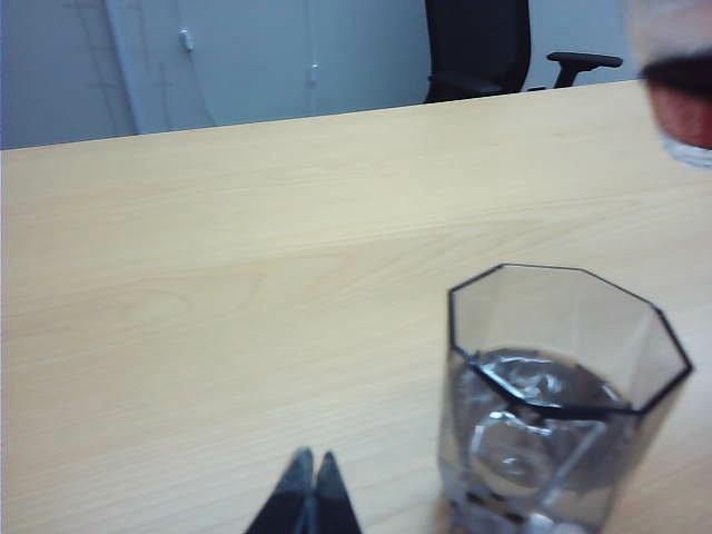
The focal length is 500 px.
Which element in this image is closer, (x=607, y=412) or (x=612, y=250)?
(x=607, y=412)

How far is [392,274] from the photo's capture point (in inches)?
15.20

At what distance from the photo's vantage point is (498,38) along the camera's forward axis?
5.264 ft

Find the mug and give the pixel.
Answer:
(556, 402)

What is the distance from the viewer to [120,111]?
1659mm

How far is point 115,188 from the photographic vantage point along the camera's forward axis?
1.692 feet

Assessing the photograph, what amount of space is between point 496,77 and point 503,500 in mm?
1708

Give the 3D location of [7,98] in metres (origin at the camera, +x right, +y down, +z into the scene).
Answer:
(-1.078, -0.512, 1.518)

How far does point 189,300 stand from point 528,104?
616 millimetres

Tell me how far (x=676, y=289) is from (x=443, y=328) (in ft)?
0.592

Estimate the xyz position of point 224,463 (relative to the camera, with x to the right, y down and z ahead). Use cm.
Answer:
(-7.0, 9.6, 25.0)

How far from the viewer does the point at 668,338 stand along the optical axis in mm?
176

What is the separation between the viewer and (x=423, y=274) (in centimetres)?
38.6

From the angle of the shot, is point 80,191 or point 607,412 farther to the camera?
point 80,191

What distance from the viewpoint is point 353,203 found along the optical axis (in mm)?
487

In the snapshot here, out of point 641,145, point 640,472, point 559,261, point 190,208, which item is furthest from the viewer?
point 641,145

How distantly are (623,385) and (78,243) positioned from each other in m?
0.415

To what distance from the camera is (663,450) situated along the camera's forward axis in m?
0.255
